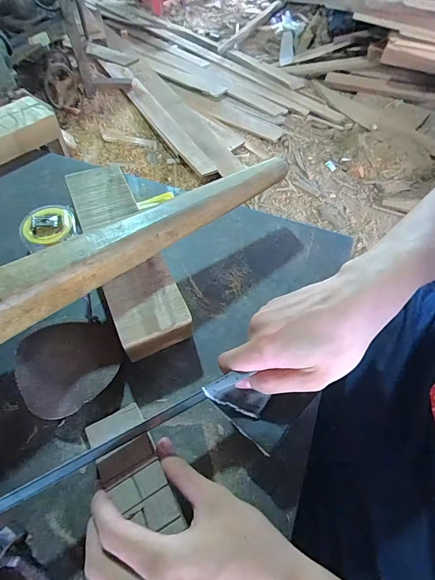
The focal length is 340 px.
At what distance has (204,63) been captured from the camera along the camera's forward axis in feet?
7.20

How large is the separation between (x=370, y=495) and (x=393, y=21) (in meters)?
2.17

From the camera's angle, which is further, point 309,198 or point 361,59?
point 361,59

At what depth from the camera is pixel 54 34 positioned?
1.65 meters

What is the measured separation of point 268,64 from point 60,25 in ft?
4.04

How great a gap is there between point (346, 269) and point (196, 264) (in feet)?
0.56

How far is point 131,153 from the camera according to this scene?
1708mm

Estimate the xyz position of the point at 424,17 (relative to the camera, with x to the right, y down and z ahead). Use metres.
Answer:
(1.009, -1.327, 1.635)

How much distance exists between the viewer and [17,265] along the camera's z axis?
0.916ft

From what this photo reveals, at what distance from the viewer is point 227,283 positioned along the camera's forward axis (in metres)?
0.38

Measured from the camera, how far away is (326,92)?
6.649ft

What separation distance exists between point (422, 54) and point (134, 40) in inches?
70.66

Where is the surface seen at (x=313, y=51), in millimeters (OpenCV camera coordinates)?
(619, -1541, 2168)

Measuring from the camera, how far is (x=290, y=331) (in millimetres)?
254

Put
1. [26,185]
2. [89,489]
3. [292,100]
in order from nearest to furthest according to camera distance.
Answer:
[89,489] < [26,185] < [292,100]

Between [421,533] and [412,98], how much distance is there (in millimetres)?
2307

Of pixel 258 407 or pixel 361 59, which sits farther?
pixel 361 59

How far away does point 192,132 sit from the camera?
1775mm

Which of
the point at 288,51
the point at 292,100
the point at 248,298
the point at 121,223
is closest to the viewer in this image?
the point at 121,223

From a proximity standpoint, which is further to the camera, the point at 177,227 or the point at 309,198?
the point at 309,198

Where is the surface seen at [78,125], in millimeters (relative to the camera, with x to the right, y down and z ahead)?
(-706, -837, 1704)

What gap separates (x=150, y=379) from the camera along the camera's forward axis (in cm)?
31.5

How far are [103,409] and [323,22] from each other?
284.1cm
